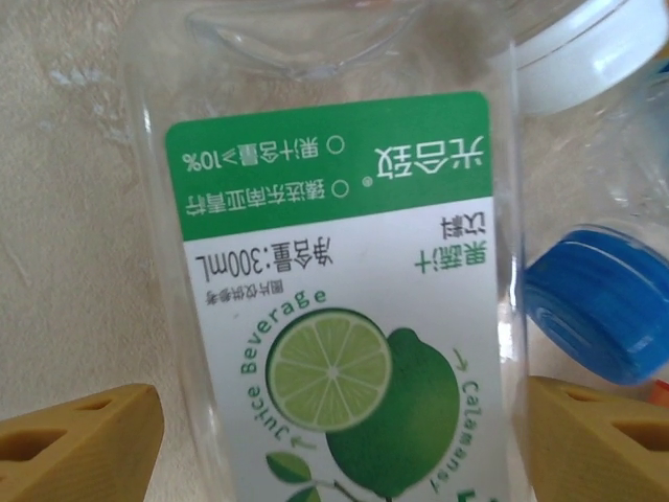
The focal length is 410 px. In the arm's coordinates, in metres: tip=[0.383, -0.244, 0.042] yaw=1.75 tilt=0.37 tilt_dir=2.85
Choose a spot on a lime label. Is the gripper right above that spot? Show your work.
Lime label: pixel (335, 261)
Spot straight below the gripper: (333, 397)
Offset right in the picture ≈ -0.004 m
Offset up in the picture ≈ 0.035 m
Picture right, in the arm's axes = (cos(yaw), sin(yaw)) = (cos(1.75), sin(1.75)) = (-0.178, 0.984)
Picture up, in the arm's axes = (-sin(yaw), cos(yaw)) = (-0.984, -0.178)
Move = offset right * picture right + offset up * picture up = -0.004 * (-0.178, 0.984) + 0.035 * (-0.984, -0.178) = (-0.034, -0.010) m
Goal = tip + move = (0.383, -0.244) + (-0.034, -0.010) = (0.349, -0.254) m
Distance to move = sqrt((-0.034)^2 + (-0.010)^2) = 0.035 m
Lined up (within 0.02 m)? 0.035 >= 0.02, so no
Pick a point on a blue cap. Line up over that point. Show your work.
Blue cap: pixel (601, 303)
Spot straight below the gripper: (333, 397)
Offset right in the picture ≈ 0.052 m
Offset up in the picture ≈ 0.025 m
Picture right, in the arm's axes = (cos(yaw), sin(yaw)) = (cos(1.75), sin(1.75)) = (-0.178, 0.984)
Picture up, in the arm's axes = (-sin(yaw), cos(yaw)) = (-0.984, -0.178)
Move = offset right * picture right + offset up * picture up = 0.052 * (-0.178, 0.984) + 0.025 * (-0.984, -0.178) = (-0.034, 0.047) m
Goal = tip + move = (0.383, -0.244) + (-0.034, 0.047) = (0.349, -0.197) m
Distance to move = sqrt((-0.034)^2 + 0.047^2) = 0.058 m
Lined up already (within 0.02 m)? 0.058 >= 0.02, so no
